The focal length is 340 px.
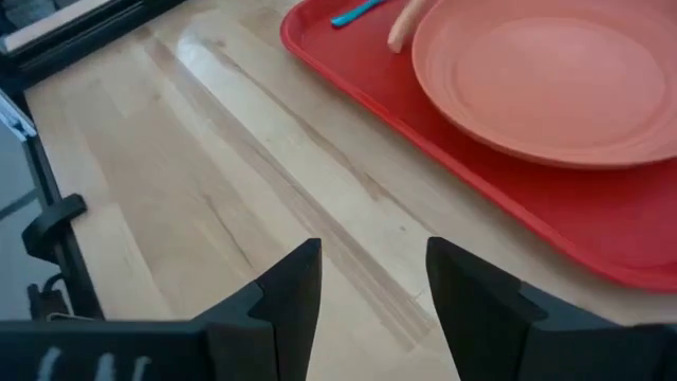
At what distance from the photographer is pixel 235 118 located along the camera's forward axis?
0.36 metres

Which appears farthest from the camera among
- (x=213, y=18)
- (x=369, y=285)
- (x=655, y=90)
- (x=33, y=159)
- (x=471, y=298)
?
(x=213, y=18)

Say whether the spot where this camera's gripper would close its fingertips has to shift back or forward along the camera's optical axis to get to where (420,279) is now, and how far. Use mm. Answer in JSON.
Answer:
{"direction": "forward", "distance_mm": 129}

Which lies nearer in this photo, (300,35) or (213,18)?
(300,35)

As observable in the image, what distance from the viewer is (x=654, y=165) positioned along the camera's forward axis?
25.1 cm

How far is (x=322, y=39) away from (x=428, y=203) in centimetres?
25.2

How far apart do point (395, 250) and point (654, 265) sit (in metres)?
0.16

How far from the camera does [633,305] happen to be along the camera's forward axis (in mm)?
208

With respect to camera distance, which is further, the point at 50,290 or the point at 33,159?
the point at 33,159

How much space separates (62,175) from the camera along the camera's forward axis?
363 mm

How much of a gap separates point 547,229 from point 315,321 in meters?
0.19

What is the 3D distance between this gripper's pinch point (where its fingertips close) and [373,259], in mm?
146

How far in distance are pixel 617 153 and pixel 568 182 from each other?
0.115ft

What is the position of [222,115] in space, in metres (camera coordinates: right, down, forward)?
(-0.126, -0.082, 0.365)

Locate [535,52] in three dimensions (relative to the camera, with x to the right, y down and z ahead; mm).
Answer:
(191, -136, 330)

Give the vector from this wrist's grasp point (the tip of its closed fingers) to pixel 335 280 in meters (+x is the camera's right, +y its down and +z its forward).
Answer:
(-0.014, 0.046, 0.139)

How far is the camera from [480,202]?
0.854ft

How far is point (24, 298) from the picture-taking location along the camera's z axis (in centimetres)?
28.7

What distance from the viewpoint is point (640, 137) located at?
0.855ft

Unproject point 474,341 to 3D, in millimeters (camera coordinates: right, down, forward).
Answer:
(29, 33, 74)

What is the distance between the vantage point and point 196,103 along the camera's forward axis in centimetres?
38.5

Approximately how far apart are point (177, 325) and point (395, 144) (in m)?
0.28

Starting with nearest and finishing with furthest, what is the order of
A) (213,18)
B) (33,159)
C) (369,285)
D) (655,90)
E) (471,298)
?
(471,298), (369,285), (655,90), (33,159), (213,18)

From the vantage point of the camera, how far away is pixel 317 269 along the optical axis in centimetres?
9.1

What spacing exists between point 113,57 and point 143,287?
0.36 m

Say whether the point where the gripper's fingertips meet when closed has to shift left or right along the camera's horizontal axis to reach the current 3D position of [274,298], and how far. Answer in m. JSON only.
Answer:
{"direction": "left", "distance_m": 0.023}

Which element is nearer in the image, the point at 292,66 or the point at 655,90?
the point at 655,90
